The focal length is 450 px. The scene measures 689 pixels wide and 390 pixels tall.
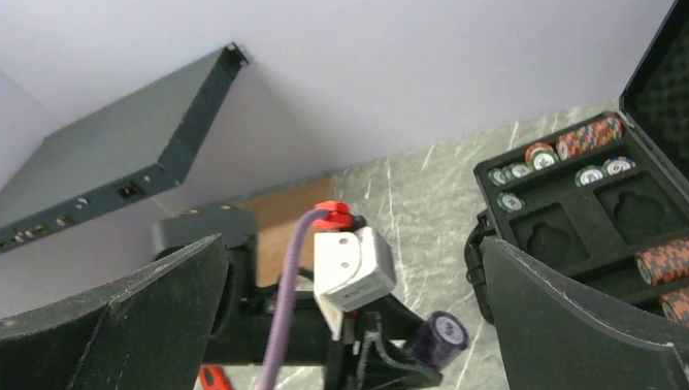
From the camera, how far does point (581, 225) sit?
0.508 m

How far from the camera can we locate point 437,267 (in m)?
0.637

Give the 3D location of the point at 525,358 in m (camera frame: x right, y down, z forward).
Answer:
(0.045, 0.040, 0.107)

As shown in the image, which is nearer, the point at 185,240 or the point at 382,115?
the point at 185,240

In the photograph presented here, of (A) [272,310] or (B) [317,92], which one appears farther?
(B) [317,92]

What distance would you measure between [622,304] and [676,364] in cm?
3.7

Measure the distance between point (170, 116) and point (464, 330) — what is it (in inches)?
18.95

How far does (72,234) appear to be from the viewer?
907 millimetres

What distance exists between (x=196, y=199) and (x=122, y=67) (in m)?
0.354

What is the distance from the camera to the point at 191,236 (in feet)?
0.934

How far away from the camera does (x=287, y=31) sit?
2.285 feet

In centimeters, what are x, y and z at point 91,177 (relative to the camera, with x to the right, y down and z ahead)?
(-34.0, -2.3, 62.0)

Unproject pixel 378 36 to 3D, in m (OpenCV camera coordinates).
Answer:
(0.052, -0.240, 0.674)

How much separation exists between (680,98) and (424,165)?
387mm

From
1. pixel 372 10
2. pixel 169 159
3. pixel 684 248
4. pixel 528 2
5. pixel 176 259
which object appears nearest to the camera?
pixel 176 259

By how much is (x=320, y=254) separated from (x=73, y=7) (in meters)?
0.699

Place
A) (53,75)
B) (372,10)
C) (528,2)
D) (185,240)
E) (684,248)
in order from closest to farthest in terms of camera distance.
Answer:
(185,240) < (684,248) < (528,2) < (372,10) < (53,75)

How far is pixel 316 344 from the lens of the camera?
32.8cm

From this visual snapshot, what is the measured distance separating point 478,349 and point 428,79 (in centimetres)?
41.5

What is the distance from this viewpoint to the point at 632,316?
0.263ft

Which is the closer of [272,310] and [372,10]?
[272,310]

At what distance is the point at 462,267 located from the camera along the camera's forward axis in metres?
0.617

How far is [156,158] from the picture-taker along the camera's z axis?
547 millimetres
